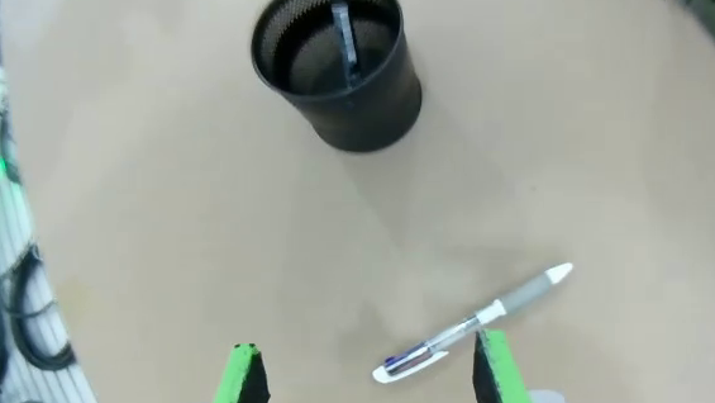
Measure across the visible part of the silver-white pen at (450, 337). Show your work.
Physical span ≈ 14.2 cm
Endpoints: (376, 379), (570, 272)
Span in the image = sqrt((570 - 376)^2 + (379 - 272)^2) = 222 px
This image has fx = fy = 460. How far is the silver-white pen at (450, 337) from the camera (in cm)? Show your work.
Depth = focal length * physical span / span in the image = 460 * 14.2 / 222 = 29.4 cm
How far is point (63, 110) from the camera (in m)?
0.375
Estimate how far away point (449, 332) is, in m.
0.281
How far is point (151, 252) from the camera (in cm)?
33.7
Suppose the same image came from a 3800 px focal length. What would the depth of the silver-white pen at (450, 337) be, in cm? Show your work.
Depth = focal length * physical span / span in the image = 3800 * 14.2 / 222 = 243.1 cm
